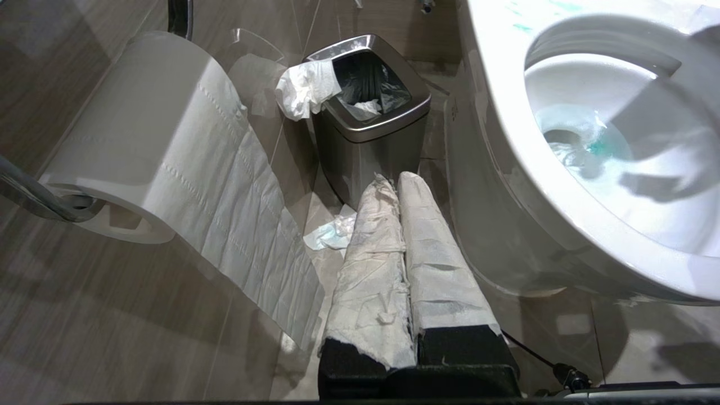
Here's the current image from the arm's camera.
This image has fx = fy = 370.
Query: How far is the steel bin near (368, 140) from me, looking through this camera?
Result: 62.0 centimeters
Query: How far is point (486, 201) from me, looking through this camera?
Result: 70.6 centimeters
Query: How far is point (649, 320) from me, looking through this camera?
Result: 73.0 centimeters
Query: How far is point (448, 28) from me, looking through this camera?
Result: 104.0 centimeters
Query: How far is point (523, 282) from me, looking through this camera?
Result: 73.3 centimeters
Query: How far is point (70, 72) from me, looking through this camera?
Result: 22.7 centimeters
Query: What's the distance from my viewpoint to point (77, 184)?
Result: 15.4 centimeters
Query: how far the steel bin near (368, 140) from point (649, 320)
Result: 67.6 centimeters
